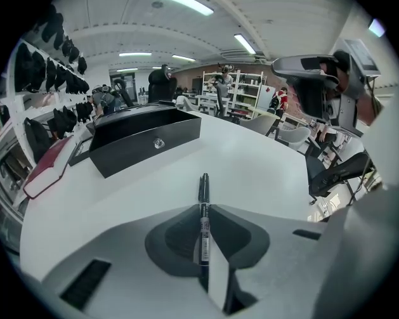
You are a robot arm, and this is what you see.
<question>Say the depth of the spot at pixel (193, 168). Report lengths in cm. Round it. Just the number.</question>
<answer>17</answer>
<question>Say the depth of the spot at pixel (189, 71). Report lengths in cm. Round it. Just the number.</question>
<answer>400</answer>
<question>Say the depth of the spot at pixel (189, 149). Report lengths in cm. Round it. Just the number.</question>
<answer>22</answer>
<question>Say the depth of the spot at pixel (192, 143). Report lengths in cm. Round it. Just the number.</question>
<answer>24</answer>
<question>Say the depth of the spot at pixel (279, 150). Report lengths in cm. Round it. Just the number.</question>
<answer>24</answer>
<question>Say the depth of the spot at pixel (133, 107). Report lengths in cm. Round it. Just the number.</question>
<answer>28</answer>
